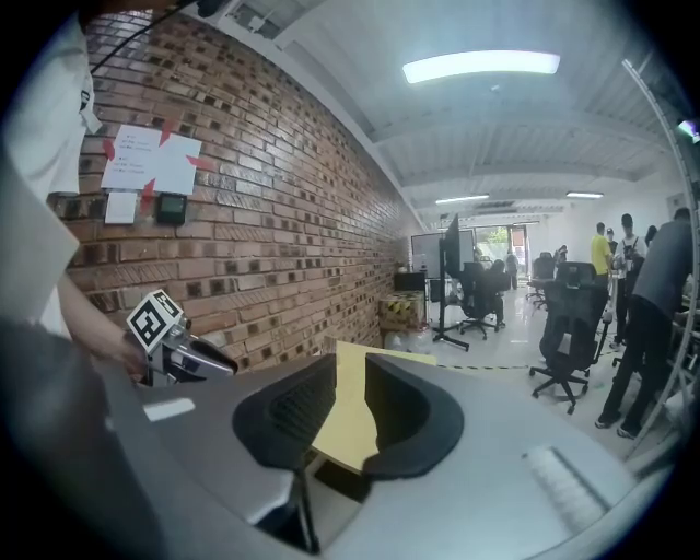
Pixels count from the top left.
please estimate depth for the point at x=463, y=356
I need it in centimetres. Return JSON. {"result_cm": 170.6}
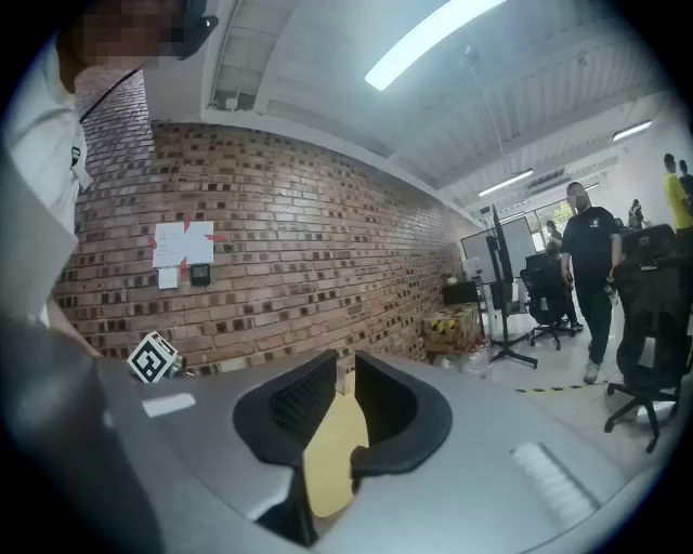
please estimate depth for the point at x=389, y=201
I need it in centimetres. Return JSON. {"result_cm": 159.3}
